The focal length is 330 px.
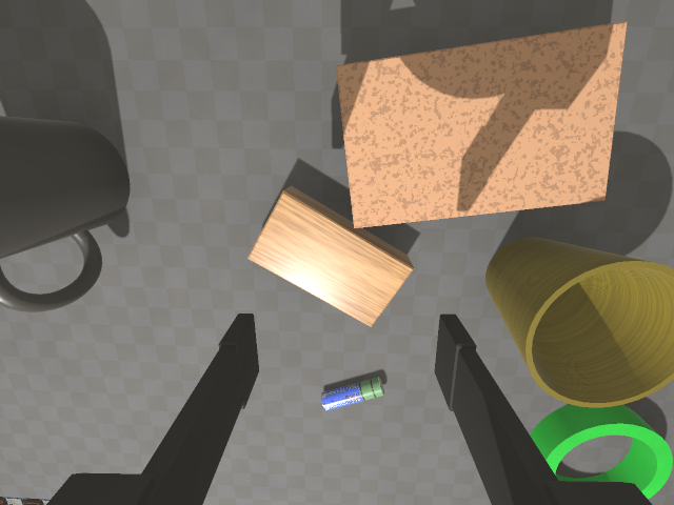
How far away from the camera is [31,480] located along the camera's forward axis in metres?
0.328

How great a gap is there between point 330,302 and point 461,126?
0.130 m

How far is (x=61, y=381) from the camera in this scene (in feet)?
0.942

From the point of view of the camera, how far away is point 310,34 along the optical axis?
19.6 cm

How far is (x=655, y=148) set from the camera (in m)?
0.207

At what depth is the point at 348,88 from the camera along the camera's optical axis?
0.529 ft

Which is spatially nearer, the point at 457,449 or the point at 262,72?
the point at 262,72

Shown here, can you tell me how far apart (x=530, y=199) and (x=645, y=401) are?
229 millimetres

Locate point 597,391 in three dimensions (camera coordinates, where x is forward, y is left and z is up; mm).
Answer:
(174, -139, -74)

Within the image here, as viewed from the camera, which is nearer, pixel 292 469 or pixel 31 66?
pixel 31 66

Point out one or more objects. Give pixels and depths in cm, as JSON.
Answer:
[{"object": "box", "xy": [481, 126], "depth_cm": 16.4}, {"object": "mug", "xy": [56, 199], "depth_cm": 17.3}, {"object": "cup", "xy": [589, 323], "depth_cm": 20.6}, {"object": "battery", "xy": [352, 394], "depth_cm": 26.1}, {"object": "block", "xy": [330, 257], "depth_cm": 20.9}]

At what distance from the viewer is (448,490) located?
306mm

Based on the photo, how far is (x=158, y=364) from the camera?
277 mm

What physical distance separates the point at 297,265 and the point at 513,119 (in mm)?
144

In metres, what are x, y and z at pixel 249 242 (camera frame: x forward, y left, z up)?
(0.239, 0.064, 0.007)

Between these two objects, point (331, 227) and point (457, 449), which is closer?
point (331, 227)

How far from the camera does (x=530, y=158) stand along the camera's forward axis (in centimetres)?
16.7

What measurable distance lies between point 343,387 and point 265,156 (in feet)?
0.622
